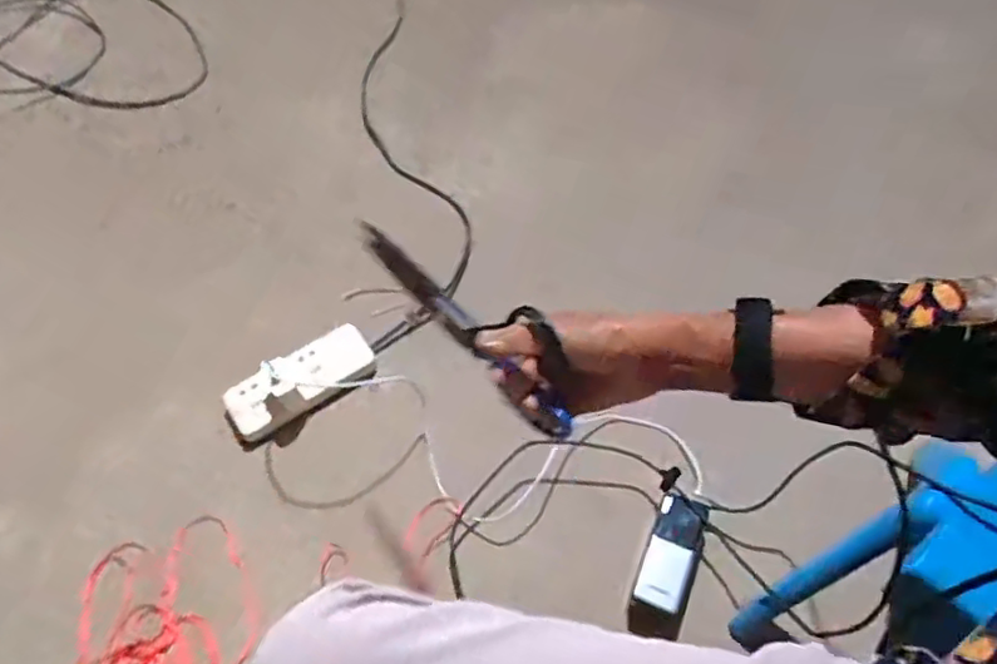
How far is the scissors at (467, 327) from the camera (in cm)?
58.2
